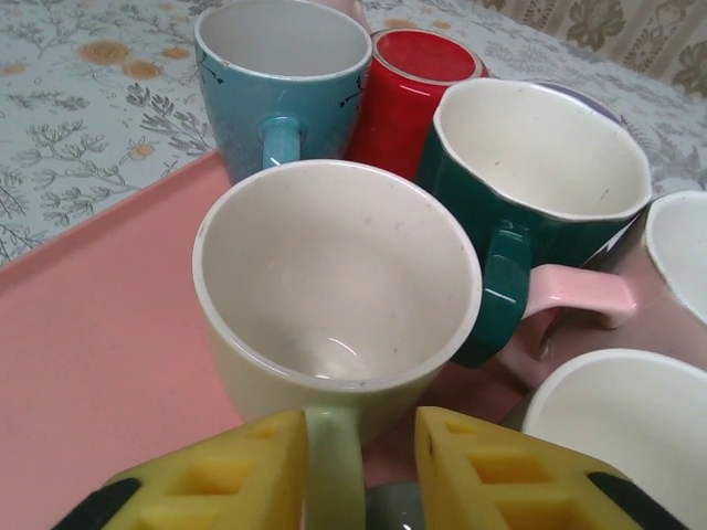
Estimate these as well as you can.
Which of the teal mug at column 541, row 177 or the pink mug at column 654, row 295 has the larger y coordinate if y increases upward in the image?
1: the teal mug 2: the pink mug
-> 1: the teal mug
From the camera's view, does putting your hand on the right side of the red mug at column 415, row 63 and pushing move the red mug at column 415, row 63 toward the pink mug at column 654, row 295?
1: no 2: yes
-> 1: no
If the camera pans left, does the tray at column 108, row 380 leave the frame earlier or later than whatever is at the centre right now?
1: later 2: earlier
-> 1: later
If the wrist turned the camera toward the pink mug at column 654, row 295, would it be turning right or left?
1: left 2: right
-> 2: right
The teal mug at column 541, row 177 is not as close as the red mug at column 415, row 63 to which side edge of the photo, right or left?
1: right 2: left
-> 2: left
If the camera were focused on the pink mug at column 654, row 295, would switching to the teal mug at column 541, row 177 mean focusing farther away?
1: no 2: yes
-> 2: yes
